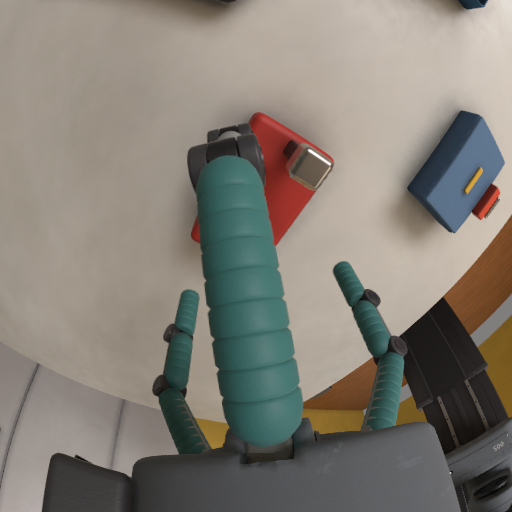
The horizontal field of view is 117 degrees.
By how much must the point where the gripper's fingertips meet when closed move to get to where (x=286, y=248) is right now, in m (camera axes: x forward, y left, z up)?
(0.159, -0.040, 0.002)

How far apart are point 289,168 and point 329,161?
1.09 inches

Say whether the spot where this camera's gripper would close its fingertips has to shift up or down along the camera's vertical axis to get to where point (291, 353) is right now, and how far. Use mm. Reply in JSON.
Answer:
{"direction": "down", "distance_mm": 26}

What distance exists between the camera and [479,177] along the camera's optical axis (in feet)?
0.751

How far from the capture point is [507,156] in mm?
248

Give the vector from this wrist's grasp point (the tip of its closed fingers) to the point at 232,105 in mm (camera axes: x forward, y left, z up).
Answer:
(50, 25, 147)

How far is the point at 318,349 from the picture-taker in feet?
1.604

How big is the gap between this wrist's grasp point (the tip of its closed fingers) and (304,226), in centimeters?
15.6

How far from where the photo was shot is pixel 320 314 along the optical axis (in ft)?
1.380

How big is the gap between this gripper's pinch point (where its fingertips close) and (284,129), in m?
0.110

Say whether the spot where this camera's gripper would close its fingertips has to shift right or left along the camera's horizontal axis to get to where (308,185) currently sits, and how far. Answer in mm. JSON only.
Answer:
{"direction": "right", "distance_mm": 35}

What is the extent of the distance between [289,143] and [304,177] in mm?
62

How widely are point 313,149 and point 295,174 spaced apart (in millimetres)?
21

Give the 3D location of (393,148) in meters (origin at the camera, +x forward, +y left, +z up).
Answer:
(0.257, -0.169, 0.132)

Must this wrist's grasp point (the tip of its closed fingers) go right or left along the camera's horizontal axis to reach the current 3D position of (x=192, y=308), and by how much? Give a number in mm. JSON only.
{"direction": "left", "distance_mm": 48}

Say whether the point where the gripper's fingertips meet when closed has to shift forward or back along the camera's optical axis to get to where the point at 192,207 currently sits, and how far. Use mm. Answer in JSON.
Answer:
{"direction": "forward", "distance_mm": 116}

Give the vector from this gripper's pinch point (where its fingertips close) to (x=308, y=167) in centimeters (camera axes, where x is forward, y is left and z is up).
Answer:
(-2.0, -3.4, 5.0)

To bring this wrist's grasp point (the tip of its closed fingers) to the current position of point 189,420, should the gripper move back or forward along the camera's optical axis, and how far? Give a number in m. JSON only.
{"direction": "back", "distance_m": 0.071}

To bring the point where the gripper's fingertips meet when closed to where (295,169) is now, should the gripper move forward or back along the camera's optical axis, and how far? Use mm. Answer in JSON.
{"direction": "back", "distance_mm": 19}

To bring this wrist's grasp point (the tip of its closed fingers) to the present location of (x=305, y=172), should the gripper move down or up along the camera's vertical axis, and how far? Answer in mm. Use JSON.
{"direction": "up", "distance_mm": 47}
